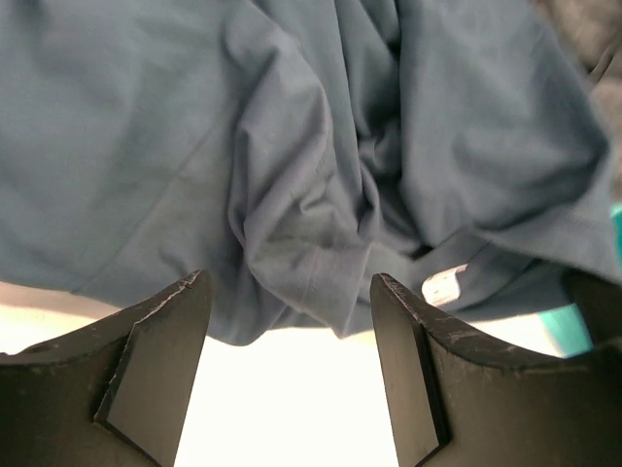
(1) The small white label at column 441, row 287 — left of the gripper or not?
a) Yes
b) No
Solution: b
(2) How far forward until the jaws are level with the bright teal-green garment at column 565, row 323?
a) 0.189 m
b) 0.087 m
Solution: b
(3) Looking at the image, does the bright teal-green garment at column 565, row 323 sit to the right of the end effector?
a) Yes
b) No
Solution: a
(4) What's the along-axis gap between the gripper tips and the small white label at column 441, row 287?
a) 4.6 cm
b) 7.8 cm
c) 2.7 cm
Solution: a
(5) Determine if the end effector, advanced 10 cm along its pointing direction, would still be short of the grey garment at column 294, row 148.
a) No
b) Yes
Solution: a
